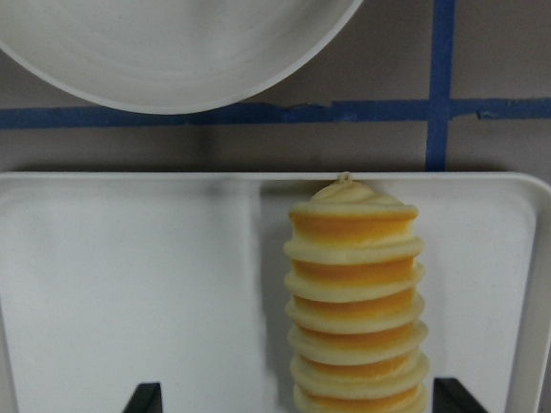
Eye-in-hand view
Q: What is the projected distance from the fingertips to the plate @ x=156, y=57 along the approach direction in cm? No need to be exact. Reply in plain English.
A: Looks like 6 cm.
Q: to point at the plate @ x=156, y=57 how must the gripper move in left right and up down
(in cm) No need to be exact. Reply in plain English.
A: That's 6 cm to the left and 13 cm up.
